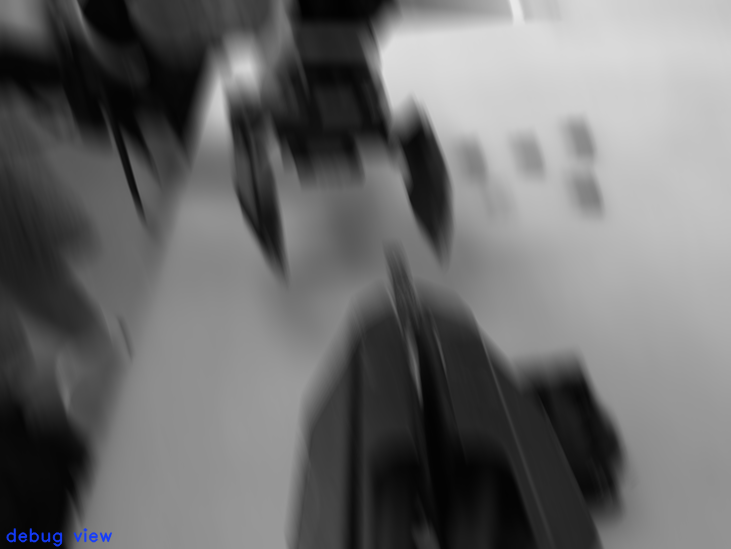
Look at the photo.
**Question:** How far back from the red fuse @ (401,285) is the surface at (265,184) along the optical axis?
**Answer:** The gap is 10.3 cm.

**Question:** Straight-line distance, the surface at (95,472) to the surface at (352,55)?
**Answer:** I'd say 21.6 cm.

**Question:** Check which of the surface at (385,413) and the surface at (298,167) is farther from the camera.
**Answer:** Looks like the surface at (298,167).

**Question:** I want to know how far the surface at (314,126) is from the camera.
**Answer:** About 22.4 cm from the camera.

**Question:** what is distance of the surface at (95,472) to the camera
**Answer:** Roughly 17.6 cm from the viewpoint.

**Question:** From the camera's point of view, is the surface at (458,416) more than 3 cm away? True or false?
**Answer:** true

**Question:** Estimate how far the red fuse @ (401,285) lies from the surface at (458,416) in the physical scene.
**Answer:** Around 4.4 cm.

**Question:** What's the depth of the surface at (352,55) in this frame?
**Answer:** About 21.8 cm from the camera.

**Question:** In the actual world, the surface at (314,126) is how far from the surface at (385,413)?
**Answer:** That's roughly 18.8 cm.

